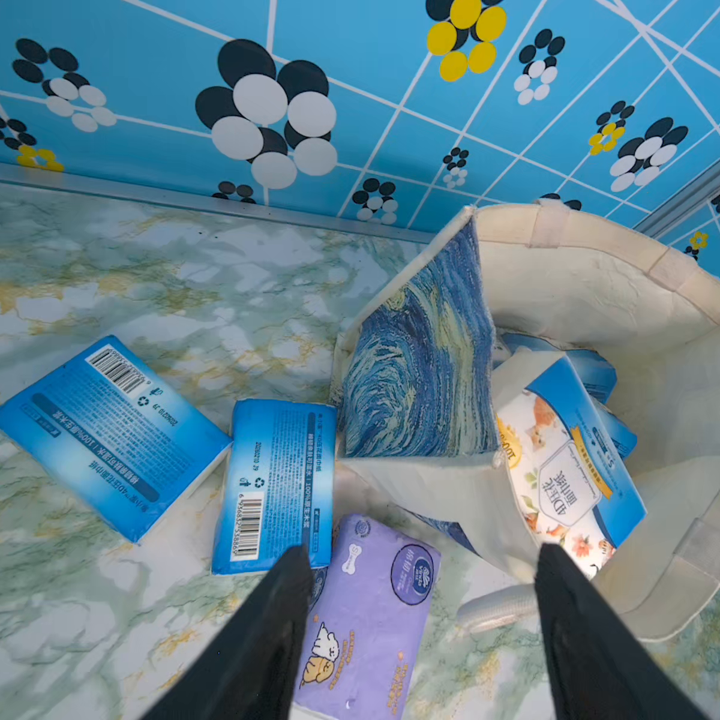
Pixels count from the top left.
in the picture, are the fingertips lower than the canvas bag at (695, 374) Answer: yes
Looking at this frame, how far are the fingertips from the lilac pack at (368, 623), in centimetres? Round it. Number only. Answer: 31
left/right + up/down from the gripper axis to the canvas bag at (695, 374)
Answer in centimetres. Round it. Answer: right: 28, then down: 12
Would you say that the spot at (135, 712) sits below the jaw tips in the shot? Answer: yes
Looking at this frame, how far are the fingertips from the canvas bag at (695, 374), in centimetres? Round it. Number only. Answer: 42
